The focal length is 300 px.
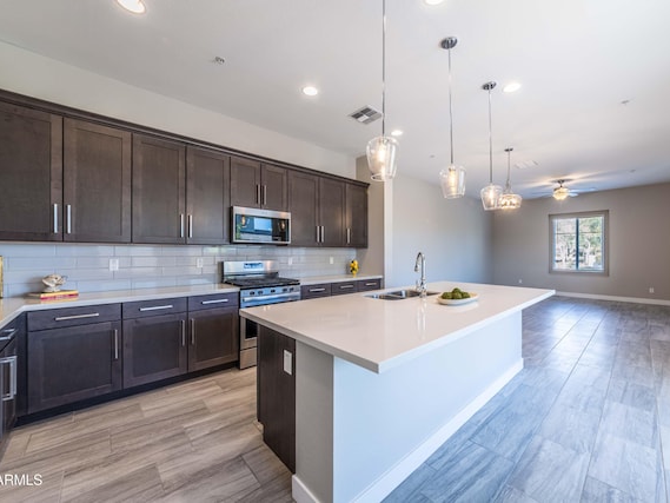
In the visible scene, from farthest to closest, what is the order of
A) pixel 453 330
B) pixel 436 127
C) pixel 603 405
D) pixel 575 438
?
pixel 436 127, pixel 603 405, pixel 575 438, pixel 453 330

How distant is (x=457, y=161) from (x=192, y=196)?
437cm

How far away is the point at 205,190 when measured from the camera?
318 centimetres

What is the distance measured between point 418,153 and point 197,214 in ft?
11.7

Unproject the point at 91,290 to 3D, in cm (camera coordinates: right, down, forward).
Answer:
(-227, 36, 275)

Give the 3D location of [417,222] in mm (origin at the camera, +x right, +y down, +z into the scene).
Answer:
(1868, -666, 6694)

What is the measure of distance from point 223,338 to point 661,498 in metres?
3.27

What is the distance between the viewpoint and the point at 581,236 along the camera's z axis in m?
8.10

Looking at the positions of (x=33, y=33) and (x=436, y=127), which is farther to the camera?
(x=436, y=127)

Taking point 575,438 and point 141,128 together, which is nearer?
point 575,438

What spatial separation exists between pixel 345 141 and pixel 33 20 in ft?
10.6

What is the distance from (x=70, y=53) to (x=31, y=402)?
277 centimetres

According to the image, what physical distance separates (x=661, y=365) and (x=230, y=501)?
4.55 m

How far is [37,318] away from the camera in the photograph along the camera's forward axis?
6.99ft

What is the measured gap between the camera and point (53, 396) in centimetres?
221

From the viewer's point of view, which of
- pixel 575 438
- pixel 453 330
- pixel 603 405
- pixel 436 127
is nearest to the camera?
pixel 453 330

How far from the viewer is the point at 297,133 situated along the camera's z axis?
13.5ft

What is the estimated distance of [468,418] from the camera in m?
2.29

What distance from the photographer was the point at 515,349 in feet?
10.3

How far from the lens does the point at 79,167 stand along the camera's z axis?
246 centimetres

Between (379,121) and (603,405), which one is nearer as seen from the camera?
(603,405)

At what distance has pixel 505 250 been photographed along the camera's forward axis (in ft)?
30.6

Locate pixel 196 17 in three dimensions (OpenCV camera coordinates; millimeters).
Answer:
(-962, -1624, 2047)
